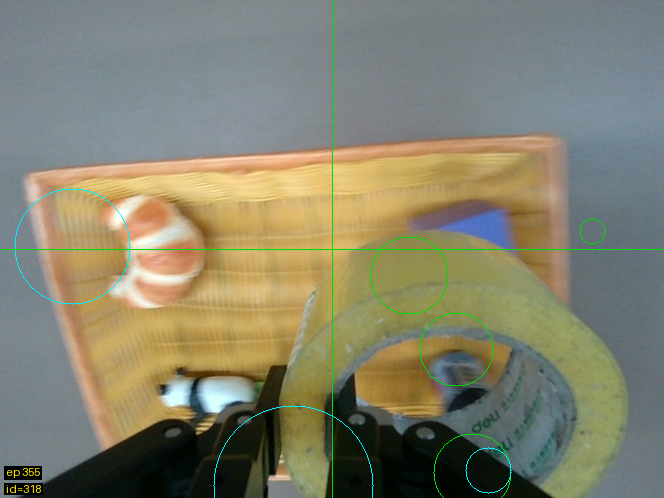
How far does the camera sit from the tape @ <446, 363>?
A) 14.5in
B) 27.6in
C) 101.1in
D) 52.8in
A)
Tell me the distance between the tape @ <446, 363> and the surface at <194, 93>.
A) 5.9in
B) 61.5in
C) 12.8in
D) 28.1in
C)
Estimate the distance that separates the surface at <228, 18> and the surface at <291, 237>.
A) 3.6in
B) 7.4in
B)
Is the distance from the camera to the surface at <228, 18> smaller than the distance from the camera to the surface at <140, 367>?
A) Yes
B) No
A)
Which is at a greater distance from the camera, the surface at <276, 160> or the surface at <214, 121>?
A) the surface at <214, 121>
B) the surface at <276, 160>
A)
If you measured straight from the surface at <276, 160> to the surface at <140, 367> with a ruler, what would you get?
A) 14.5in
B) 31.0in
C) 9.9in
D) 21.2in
C)
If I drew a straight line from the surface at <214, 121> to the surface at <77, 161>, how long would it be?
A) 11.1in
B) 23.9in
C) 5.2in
C)
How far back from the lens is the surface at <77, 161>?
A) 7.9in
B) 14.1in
B)
